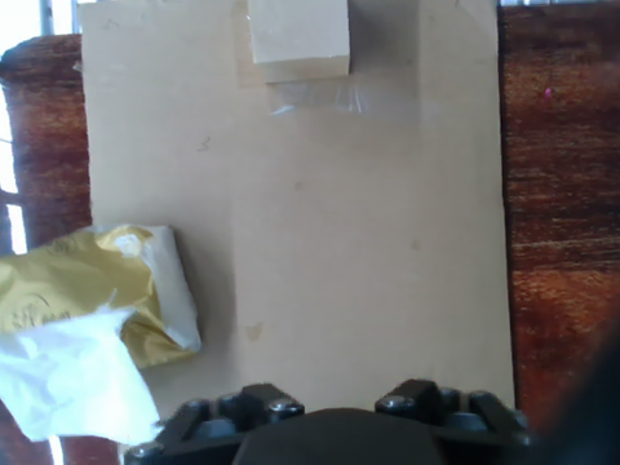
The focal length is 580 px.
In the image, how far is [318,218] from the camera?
41.8cm

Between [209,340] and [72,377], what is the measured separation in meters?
0.091

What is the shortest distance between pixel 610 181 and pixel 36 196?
0.411 metres

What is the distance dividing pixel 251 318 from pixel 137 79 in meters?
0.186

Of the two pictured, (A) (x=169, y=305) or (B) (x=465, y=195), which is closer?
(A) (x=169, y=305)

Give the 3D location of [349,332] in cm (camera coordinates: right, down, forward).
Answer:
(2.9, 7.3, 42.2)

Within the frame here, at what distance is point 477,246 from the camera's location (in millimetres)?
416

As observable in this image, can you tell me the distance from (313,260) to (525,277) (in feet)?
0.511

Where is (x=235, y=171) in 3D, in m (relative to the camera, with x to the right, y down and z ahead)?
(-0.052, -0.044, 0.418)

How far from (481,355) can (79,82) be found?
0.347 m

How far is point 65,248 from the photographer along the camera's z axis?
39.2cm

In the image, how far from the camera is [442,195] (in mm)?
414

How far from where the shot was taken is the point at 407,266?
41.8 cm

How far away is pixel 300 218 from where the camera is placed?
0.418 metres

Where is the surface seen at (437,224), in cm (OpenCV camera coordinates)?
(9.2, -0.6, 41.5)

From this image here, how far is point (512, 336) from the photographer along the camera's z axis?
1.385 feet

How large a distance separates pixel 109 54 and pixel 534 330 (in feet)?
1.186

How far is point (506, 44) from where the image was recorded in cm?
41.0

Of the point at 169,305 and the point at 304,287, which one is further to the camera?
the point at 304,287

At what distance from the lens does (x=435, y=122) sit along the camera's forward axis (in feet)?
1.347
